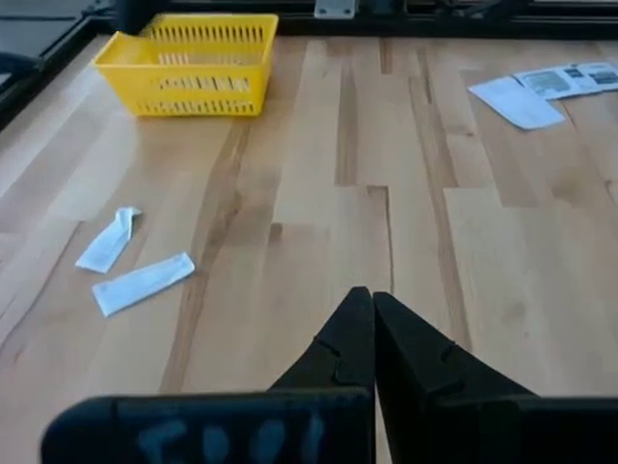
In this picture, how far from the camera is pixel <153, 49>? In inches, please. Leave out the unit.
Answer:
18.1
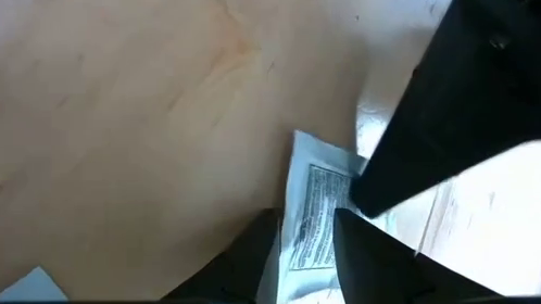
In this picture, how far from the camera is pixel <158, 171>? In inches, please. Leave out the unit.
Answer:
3.1
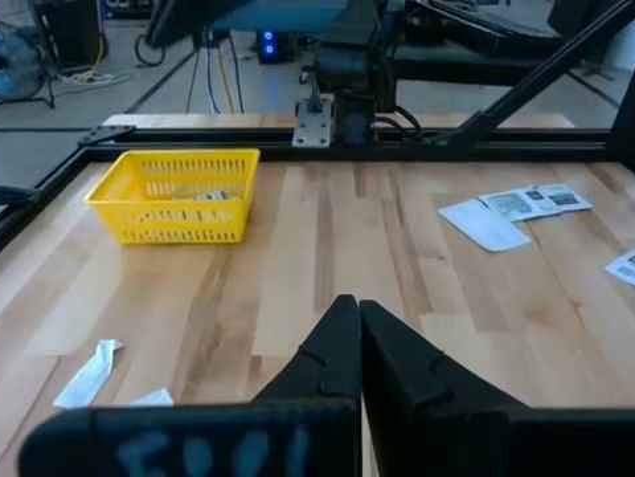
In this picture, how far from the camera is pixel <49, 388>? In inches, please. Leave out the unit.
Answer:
11.8
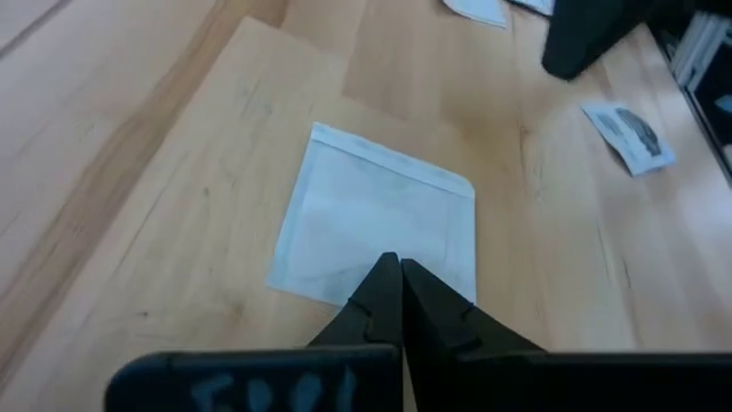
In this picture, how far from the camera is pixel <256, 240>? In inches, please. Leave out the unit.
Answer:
4.3
